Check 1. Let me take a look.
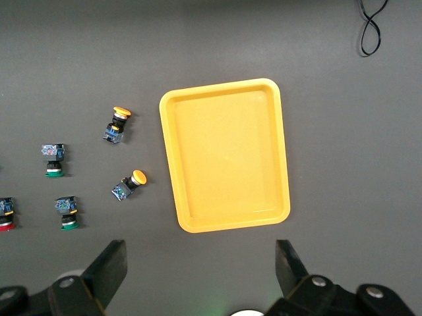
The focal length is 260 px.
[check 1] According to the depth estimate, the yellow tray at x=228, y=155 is 600 mm from the camera.
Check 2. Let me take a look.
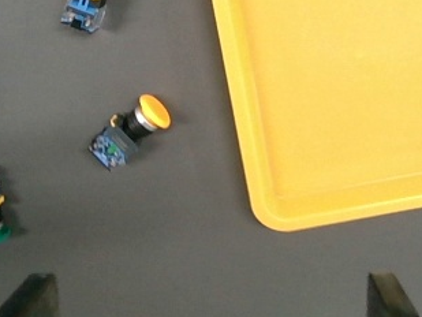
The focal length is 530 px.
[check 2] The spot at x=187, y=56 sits 520 mm from the camera.
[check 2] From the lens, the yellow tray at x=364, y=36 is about 505 mm away.
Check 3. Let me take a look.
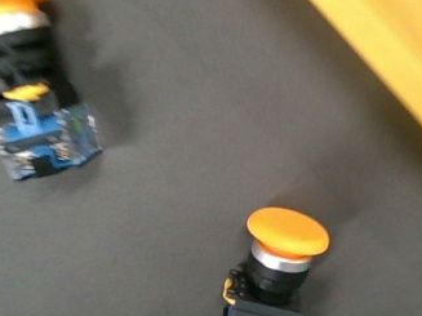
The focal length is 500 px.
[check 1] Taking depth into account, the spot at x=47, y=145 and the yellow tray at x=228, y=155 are 422 mm apart.
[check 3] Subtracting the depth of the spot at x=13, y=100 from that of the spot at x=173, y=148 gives 34 mm.
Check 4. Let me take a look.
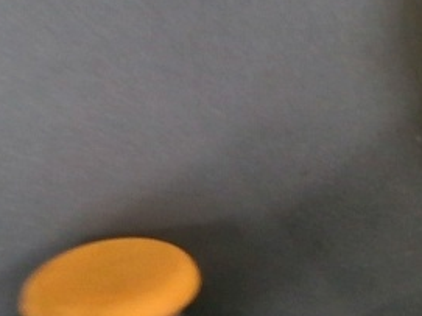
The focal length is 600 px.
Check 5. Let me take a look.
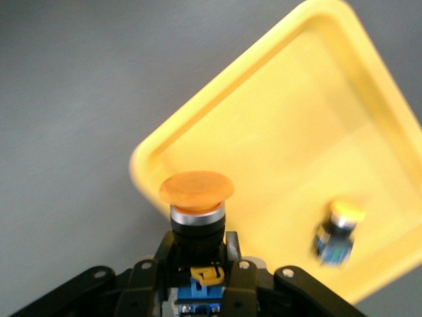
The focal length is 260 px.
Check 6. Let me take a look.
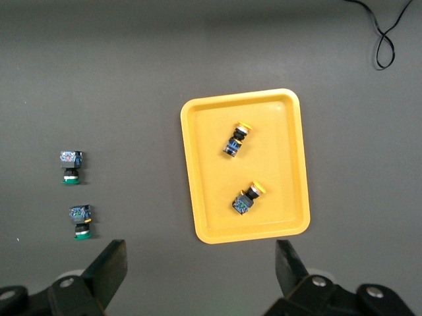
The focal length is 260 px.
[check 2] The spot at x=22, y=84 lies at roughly 534 mm from the camera.
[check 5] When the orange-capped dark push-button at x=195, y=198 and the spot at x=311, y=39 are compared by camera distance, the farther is the spot at x=311, y=39.
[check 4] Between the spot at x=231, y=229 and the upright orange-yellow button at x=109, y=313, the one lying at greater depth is the spot at x=231, y=229.
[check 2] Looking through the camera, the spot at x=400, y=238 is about 593 mm away.
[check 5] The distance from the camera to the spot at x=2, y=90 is 265 mm.
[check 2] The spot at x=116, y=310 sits 634 mm from the camera.
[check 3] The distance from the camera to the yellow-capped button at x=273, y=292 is 226 mm.
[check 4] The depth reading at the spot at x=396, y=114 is 142 mm.
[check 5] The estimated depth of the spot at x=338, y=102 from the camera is 275 mm.
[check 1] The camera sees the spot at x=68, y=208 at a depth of 615 mm.
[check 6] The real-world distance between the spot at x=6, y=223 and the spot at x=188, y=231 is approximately 461 mm.
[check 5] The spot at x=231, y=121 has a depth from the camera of 278 mm.
